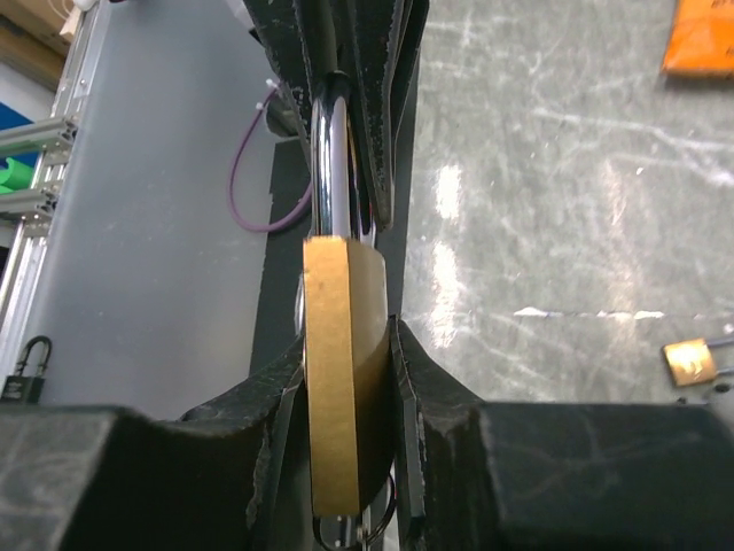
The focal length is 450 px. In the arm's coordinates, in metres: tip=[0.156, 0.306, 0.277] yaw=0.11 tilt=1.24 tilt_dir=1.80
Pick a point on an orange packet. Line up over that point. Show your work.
Orange packet: at (702, 37)
Going straight down, the gripper lands at: (478, 392)
Error right in the image ≈ 0.211 m
Error up in the image ≈ 0.276 m
Image right, in the arm's axes = (cos(yaw), sin(yaw)) = (cos(0.11), sin(0.11)) = (0.994, 0.110)
Image up, in the arm's axes = (-sin(yaw), cos(yaw)) = (-0.110, 0.994)
Move = error right × image right + error up × image up = 0.211 × (0.994, 0.110) + 0.276 × (-0.110, 0.994) = (0.179, 0.298) m
Goal = tip + move = (0.156, 0.306) + (0.179, 0.298) = (0.335, 0.604) m
Distance to move = √(0.179² + 0.298²) = 0.348 m
Lined up before the move (within 0.02 m)? 0.348 ≥ 0.02, so no
